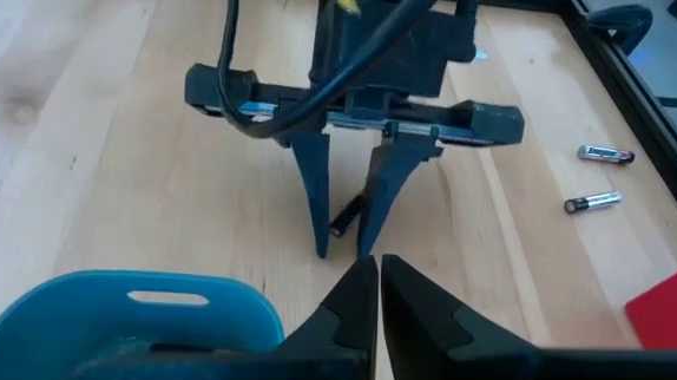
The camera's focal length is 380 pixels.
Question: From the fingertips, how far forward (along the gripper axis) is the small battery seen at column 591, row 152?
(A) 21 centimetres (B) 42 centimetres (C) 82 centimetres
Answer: (A) 21 centimetres

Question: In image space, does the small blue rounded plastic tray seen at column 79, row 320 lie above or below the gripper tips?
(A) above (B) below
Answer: (B) below

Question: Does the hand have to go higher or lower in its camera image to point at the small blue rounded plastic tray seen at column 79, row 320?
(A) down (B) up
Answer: (A) down

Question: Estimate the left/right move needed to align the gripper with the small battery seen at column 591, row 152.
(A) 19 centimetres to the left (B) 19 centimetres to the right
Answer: (B) 19 centimetres to the right

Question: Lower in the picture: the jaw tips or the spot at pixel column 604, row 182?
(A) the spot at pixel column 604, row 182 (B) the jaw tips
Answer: (B) the jaw tips

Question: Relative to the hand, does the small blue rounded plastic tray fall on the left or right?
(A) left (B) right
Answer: (A) left

